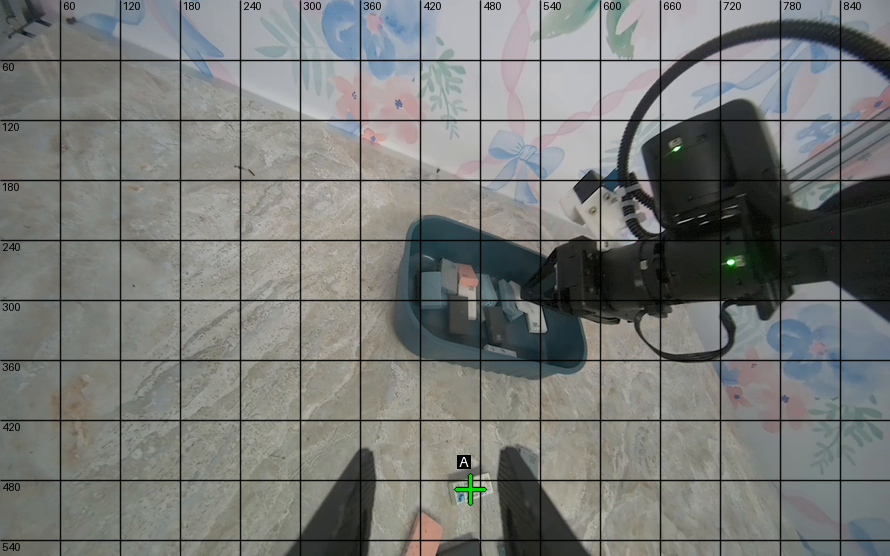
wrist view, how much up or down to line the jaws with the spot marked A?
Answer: Down 210 millimeters
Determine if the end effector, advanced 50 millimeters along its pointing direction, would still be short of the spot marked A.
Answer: Yep
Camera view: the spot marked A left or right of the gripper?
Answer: Right
